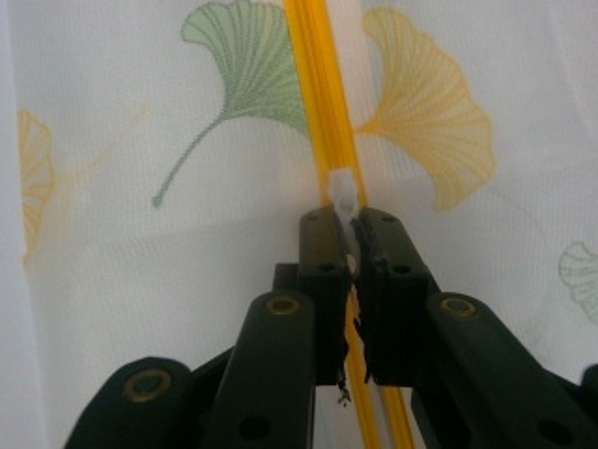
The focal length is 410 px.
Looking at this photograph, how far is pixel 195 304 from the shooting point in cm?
10.8

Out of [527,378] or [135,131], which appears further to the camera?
[135,131]

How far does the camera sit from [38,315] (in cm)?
12.6

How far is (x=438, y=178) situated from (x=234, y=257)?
0.245 ft

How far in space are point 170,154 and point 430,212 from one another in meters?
0.085

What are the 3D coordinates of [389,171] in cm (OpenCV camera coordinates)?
(2.9, -1.7, 13.0)

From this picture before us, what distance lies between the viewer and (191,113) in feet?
0.431

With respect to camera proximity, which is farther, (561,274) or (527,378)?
(561,274)

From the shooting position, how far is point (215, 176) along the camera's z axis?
0.351 ft

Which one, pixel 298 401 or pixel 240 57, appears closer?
pixel 298 401

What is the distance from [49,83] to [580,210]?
7.20 inches

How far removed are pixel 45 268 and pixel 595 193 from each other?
18.6cm

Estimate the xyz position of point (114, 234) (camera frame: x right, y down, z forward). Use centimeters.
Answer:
(-5.8, 0.3, 12.8)

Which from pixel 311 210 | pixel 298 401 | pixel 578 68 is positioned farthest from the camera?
pixel 578 68

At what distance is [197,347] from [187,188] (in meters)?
0.042

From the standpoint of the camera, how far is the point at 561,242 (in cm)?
14.1

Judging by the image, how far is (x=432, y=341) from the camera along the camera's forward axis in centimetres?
6.8

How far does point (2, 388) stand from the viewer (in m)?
0.182

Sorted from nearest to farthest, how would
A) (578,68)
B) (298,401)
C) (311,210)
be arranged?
(298,401), (311,210), (578,68)

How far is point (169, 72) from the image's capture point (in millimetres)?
131

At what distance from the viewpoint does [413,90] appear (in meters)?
0.137

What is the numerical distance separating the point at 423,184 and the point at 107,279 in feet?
0.347

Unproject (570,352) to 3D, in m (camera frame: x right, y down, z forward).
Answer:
(0.093, 0.044, 0.136)
